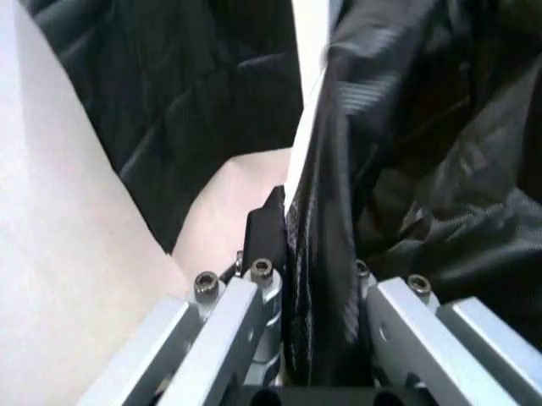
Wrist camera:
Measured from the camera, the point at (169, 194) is 14.6 inches away.
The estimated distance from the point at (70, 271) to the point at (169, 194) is 6.1 inches.
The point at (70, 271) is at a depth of 14.5 inches.
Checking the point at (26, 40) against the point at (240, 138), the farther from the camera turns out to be the point at (240, 138).
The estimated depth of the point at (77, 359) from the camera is 16.4 inches.
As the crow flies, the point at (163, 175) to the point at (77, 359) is 10.4 inches.
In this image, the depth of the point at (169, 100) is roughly 14.2 inches.
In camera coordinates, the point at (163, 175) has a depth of 14.2 inches.
